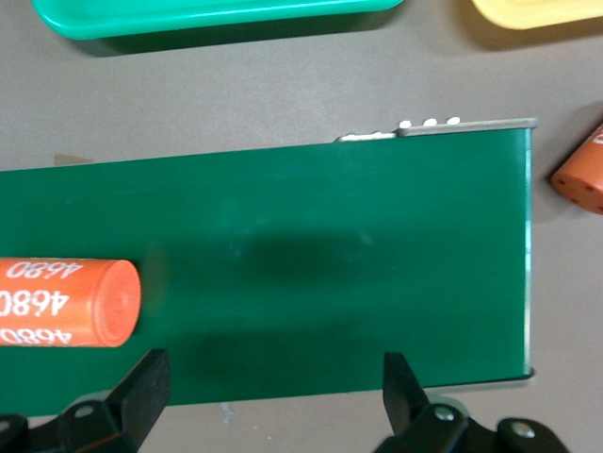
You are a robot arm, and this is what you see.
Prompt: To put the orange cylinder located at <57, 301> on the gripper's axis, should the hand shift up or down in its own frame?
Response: Up.

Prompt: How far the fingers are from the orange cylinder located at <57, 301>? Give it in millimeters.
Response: About 109mm.

